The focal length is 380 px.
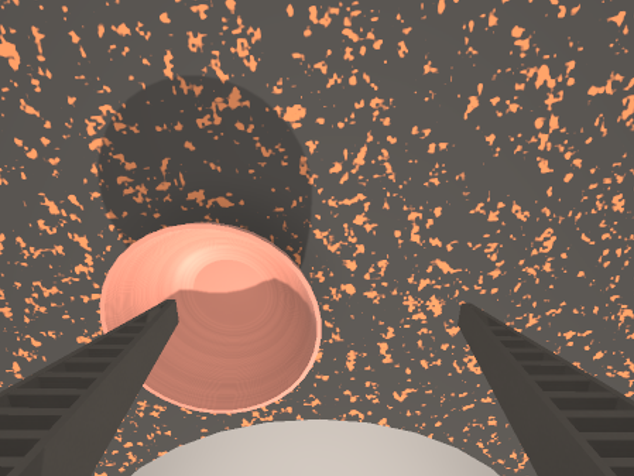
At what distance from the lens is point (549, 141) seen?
25.5 cm

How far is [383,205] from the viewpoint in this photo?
0.27m

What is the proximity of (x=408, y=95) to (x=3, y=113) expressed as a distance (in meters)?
0.27

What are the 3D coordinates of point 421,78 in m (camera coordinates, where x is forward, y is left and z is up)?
(0.246, -0.069, 0.101)

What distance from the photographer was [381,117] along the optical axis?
0.833 feet

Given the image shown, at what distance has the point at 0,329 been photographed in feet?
1.03

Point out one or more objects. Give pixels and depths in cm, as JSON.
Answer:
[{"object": "bowl", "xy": [222, 315], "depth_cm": 30.1}]

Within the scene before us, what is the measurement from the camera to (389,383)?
0.32 metres

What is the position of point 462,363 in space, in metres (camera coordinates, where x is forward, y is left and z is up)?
(0.314, -0.127, -0.109)

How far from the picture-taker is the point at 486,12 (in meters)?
0.23

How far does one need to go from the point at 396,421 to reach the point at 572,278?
0.635 feet

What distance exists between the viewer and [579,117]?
250mm

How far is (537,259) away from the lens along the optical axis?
0.925 ft
